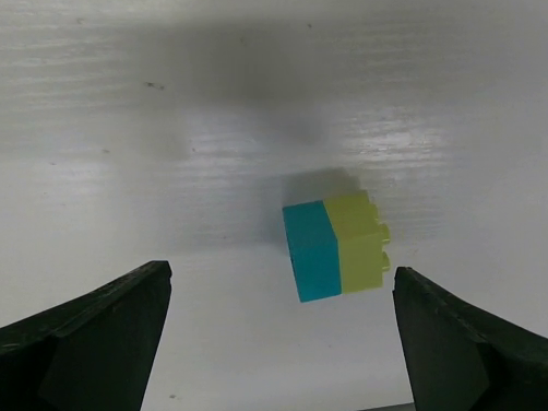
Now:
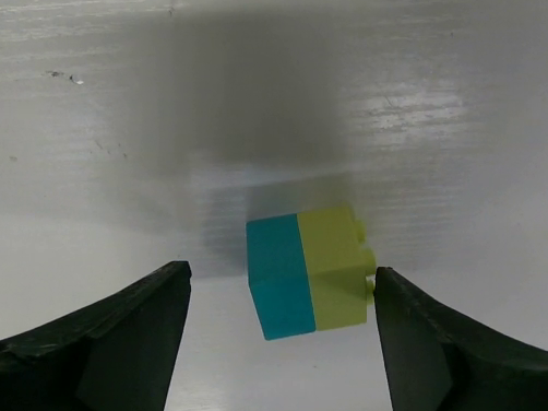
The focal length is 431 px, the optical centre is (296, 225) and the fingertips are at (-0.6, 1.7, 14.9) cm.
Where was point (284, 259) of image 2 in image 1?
[317, 233]
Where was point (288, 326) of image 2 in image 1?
[320, 290]
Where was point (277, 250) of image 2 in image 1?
[310, 227]
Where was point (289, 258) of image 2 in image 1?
[321, 232]
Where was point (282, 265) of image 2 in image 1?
[316, 237]
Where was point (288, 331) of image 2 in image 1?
[320, 294]
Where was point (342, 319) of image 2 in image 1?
[363, 285]
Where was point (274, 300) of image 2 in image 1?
[310, 265]
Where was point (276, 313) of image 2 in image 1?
[310, 278]
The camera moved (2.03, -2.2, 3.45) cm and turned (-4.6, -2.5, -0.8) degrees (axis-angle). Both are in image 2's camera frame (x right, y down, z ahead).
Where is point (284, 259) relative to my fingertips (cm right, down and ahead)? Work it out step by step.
In image 1: (317, 233)
Lens distortion: small
With the camera's turn undone = (317, 233) rotated by (4.6, 2.5, 0.8) degrees = (336, 199)
Shift in y = 199 - 259 = -60 px
Pixels from centre = 199 - 225 = -26 px
Depth = (focal length × move down - pixels from centre × move ahead) / shift = (431 × (-2.2) - (-26) × 3.45) / (-60) = (-948.2 - (-89.7)) / (-60) = -858.5 / (-60) = 14.3 cm
Right of the camera = (x - centre x) × depth / focal length = (284 - 296) × 14.3 / 431 = -0.4 cm
Down from the camera = (y - centre y) × depth / focal length = (259 - 225) × 14.3 / 431 = 1.1 cm
From the fingertips = (right, down, depth) - fingertips = (-0.4, 1.1, 14.3) - (-0.6, 1.7, 14.9) = (0.2, -0.6, -0.6) cm
Would the fingertips close on that exact spot? yes
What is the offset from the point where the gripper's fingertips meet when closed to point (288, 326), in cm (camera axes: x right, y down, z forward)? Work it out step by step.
In image 1: (320, 290)
Lens distortion: small
With the camera's turn undone = (320, 290) rotated by (4.6, 2.5, 0.8) degrees = (338, 256)
Shift in y = 256 - 326 = -70 px
Pixels from centre = 256 - 225 = 31 px
Depth = (focal length × move down - pixels from centre × move ahead) / shift = (431 × (-2.2) - 31 × 3.45) / (-70) = (-948.2 - 106.95) / (-70) = -1055.15 / (-70) = 15.1 cm
Right of the camera = (x - centre x) × depth / focal length = (288 - 296) × 15.1 / 431 = -0.3 cm
Down from the camera = (y - centre y) × depth / focal length = (326 - 225) × 15.1 / 431 = 3.5 cm
From the fingertips = (right, down, depth) - fingertips = (-0.3, 3.5, 15.1) - (-0.6, 1.7, 14.9) = (0.3, 1.8, 0.2) cm
Would the fingertips close on that exact spot? maybe
